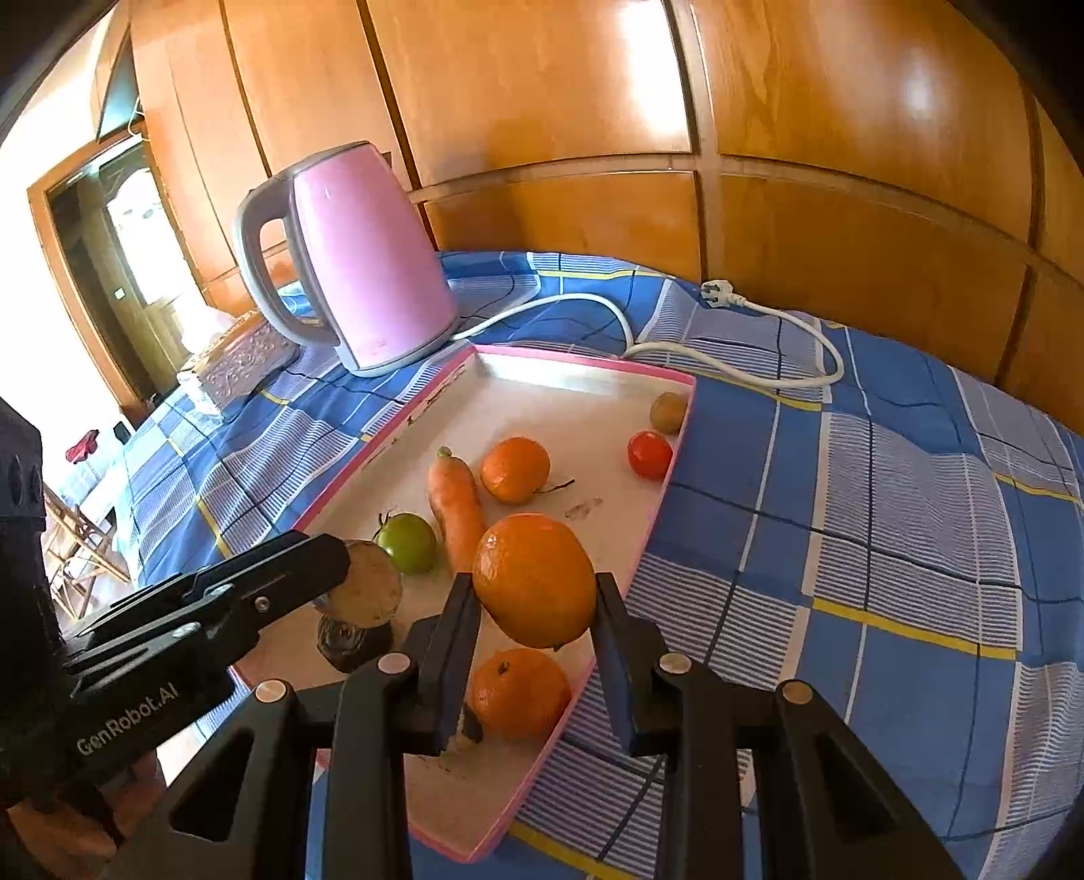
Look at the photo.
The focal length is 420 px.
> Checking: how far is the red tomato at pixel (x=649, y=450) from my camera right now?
approx. 23.4 cm
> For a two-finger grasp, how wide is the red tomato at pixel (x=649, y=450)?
approx. 2.6 cm
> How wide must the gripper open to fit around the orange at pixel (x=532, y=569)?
approx. 2.9 cm
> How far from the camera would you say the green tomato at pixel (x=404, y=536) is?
approx. 20.9 cm
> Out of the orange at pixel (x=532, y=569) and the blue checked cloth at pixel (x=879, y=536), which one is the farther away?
the blue checked cloth
